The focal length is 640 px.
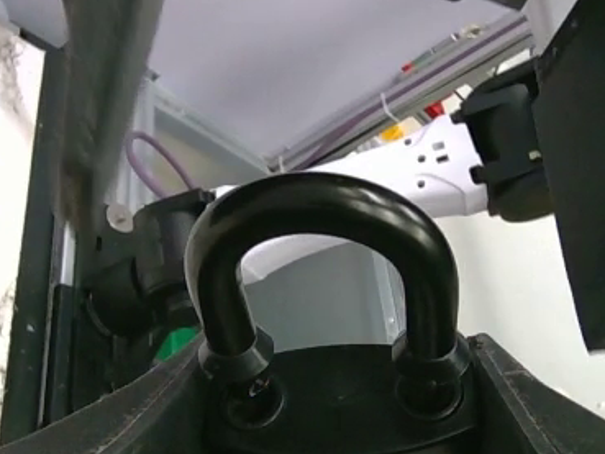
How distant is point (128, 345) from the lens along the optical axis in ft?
1.797

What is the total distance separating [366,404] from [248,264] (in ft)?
1.147

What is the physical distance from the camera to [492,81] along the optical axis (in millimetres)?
447

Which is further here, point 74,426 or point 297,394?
point 297,394

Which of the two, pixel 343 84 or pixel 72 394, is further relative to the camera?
pixel 343 84

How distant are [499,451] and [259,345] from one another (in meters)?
0.046

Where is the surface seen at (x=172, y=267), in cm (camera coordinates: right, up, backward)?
(-9.1, -3.0, -47.2)

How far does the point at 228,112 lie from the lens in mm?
810

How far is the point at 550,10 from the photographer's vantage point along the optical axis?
0.274m

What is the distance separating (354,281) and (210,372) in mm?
814

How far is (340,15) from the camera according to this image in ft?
2.316

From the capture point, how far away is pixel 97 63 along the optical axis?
83 millimetres

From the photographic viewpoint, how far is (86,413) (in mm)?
98

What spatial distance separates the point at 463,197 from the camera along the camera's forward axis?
1.394 ft

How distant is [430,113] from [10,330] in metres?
0.524

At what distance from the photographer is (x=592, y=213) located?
0.108 meters

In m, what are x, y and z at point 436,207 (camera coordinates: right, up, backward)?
(0.092, 0.013, -0.434)

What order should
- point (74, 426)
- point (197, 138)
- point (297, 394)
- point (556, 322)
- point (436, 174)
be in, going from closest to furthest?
point (74, 426), point (297, 394), point (436, 174), point (197, 138), point (556, 322)

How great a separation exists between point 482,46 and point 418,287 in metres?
0.685

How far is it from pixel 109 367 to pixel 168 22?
363mm

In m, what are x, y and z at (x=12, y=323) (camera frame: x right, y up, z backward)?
(-0.214, -0.072, -0.497)

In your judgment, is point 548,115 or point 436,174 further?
point 436,174

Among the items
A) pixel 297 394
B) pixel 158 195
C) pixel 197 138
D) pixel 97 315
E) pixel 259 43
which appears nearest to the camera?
pixel 297 394
